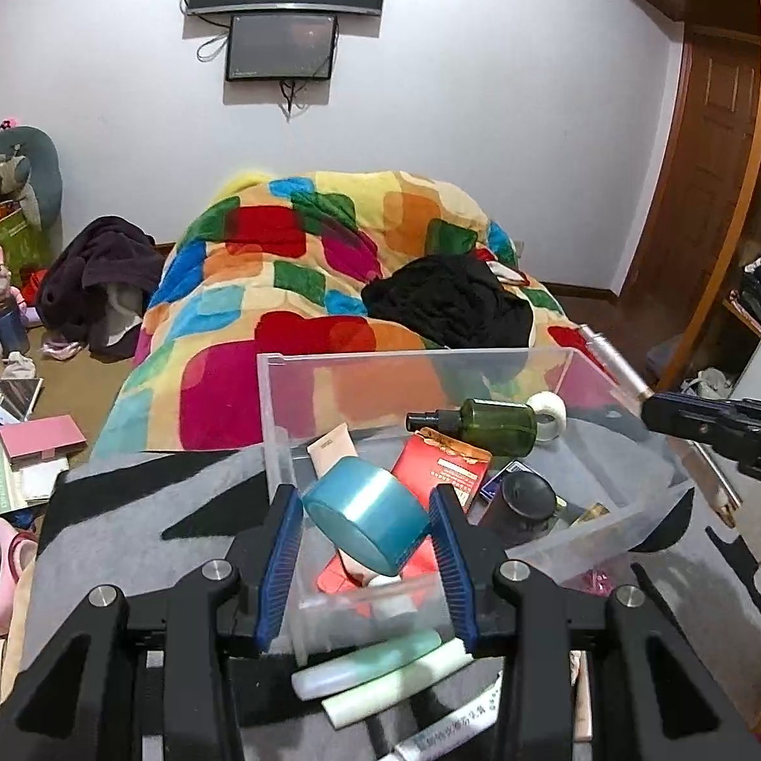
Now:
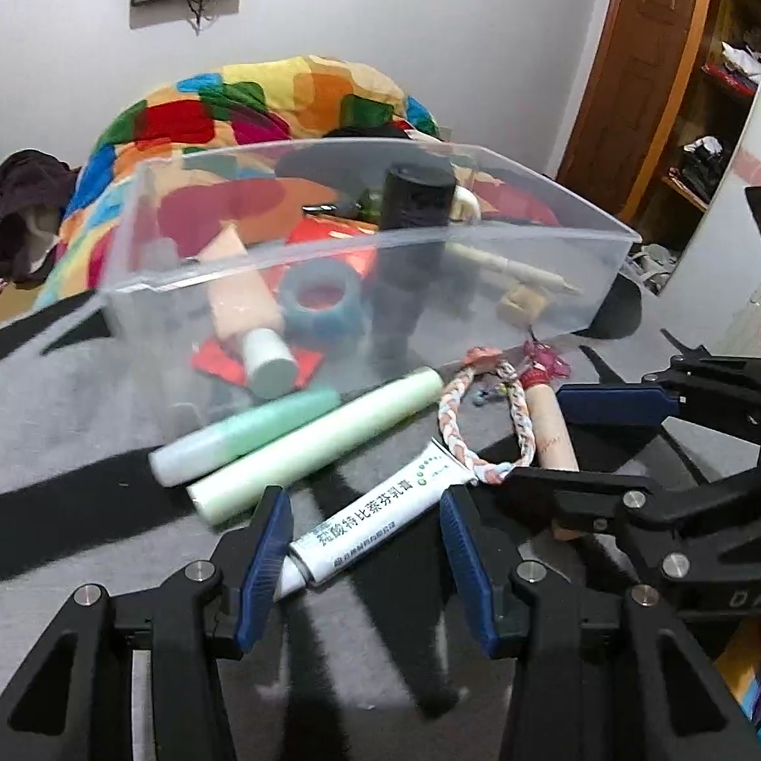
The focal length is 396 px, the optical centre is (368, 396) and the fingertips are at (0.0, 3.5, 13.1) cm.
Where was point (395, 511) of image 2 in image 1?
[471, 728]
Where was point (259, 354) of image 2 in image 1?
[394, 610]
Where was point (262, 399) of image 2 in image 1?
[381, 636]
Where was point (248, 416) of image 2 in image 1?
[372, 651]
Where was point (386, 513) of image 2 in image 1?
[465, 729]
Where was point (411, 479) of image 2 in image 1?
[485, 705]
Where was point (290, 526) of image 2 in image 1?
[395, 733]
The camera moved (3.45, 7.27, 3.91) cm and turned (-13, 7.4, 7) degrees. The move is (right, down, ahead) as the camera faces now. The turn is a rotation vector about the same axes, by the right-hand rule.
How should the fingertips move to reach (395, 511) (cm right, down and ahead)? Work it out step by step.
Same point in image 1: (471, 728)
Lens distortion: too large to triangulate
Depth ≈ 12.1 cm
Right of the camera = (x - centre x) × depth / focal length = (395 - 368) × 12.1 / 396 = 0.8 cm
Down from the camera = (y - centre y) × depth / focal length = (511 - 396) × 12.1 / 396 = 3.5 cm
From the fingertips = (right, down, depth) - fingertips = (0.8, 3.5, 12.1) - (0.0, 3.5, 13.1) = (0.8, 0.0, -1.0) cm
Is that point where the fingertips would close? yes
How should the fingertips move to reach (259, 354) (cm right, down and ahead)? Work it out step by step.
Same point in image 1: (394, 610)
Lens distortion: too large to triangulate
Depth ≈ 12.7 cm
Right of the camera = (x - centre x) × depth / focal length = (259 - 368) × 12.7 / 396 = -3.5 cm
Down from the camera = (y - centre y) × depth / focal length = (354 - 396) × 12.7 / 396 = -1.3 cm
From the fingertips = (right, down, depth) - fingertips = (-3.5, -1.3, 12.7) - (0.0, 3.5, 13.1) = (-3.5, -4.8, -0.4) cm
Is that point where the fingertips would close? no
